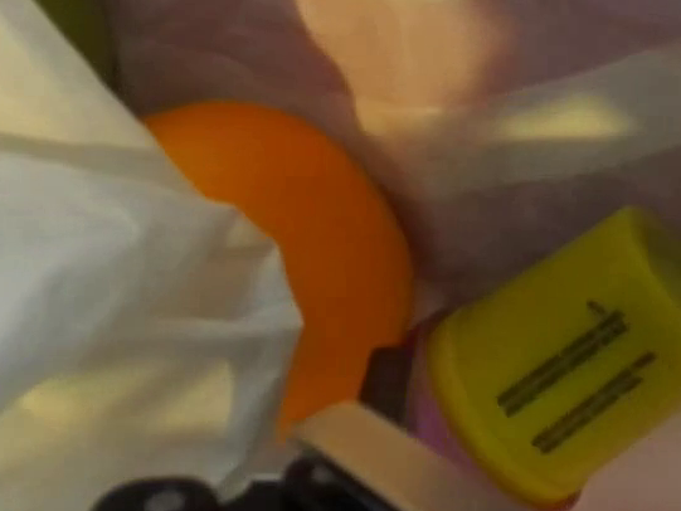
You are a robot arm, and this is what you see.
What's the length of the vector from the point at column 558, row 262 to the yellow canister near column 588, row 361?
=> 2.2 centimetres.
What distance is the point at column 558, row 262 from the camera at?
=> 17.9 centimetres.
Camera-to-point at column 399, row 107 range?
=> 19.8 centimetres.
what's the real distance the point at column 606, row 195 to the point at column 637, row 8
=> 4.1 centimetres.
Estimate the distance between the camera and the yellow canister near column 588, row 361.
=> 16.9 centimetres.
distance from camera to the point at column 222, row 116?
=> 20.2 centimetres.
